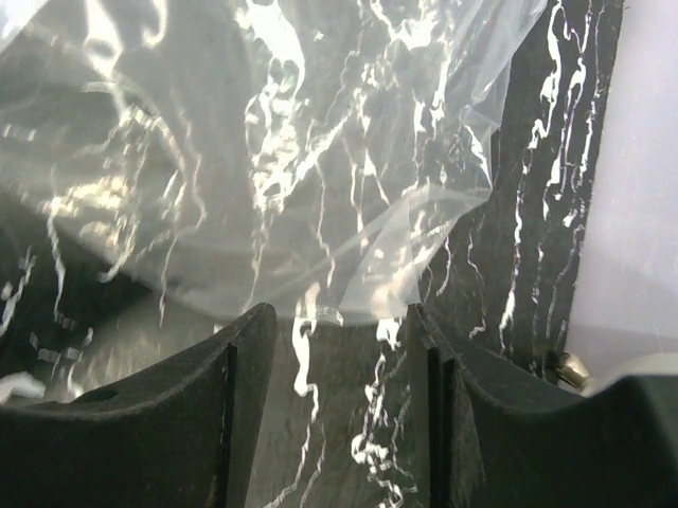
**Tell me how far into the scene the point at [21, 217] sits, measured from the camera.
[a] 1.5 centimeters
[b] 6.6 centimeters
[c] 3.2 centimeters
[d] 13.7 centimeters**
[d]

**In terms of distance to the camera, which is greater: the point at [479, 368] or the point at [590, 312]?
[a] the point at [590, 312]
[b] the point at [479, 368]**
[a]

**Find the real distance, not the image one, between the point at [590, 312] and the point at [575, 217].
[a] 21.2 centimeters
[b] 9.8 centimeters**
[b]

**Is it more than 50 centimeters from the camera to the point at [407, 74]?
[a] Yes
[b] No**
[b]

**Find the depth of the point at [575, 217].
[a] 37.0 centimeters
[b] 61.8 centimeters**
[a]

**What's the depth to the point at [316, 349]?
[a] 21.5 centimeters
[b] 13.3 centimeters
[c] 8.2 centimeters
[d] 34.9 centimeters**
[a]

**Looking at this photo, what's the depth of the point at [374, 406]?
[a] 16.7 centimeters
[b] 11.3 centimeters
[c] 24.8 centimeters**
[c]

